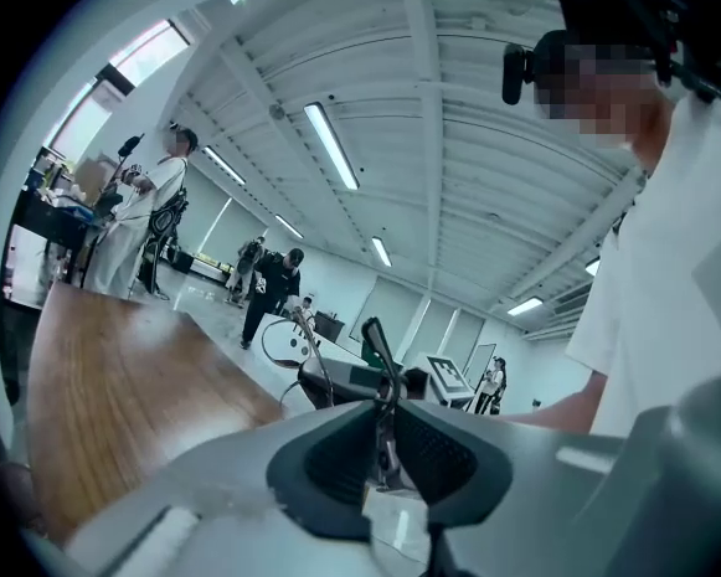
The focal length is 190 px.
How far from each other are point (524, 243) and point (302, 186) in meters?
3.965

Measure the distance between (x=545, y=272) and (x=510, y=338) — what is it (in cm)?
250.3

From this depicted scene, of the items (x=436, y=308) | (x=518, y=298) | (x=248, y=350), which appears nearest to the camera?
(x=248, y=350)

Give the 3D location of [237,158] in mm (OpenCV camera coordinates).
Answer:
(-2578, -2720, 3180)

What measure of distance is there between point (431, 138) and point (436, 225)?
1318mm

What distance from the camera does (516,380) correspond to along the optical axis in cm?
320.2

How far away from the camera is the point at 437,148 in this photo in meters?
1.477

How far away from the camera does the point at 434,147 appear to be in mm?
1448

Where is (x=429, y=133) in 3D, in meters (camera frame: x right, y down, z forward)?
(0.575, -1.392, 1.341)

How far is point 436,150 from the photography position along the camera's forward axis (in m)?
1.487

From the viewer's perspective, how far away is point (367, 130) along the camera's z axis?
1778 mm

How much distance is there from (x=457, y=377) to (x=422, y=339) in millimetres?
4484

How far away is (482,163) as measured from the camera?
1460 millimetres

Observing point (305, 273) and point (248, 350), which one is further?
point (305, 273)

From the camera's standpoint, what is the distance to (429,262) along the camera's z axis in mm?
3614

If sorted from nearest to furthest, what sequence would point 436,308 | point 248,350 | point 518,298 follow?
point 248,350 → point 518,298 → point 436,308

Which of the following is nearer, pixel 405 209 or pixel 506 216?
pixel 506 216

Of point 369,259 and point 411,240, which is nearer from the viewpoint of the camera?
point 411,240

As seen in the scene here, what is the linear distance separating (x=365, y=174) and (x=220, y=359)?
2765 millimetres

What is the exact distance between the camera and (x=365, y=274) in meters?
4.728

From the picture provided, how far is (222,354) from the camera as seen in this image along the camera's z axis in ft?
1.945

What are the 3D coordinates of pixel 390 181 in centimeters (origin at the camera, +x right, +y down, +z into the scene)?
(39.1, -150.5, 243.2)

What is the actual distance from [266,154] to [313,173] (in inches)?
47.45
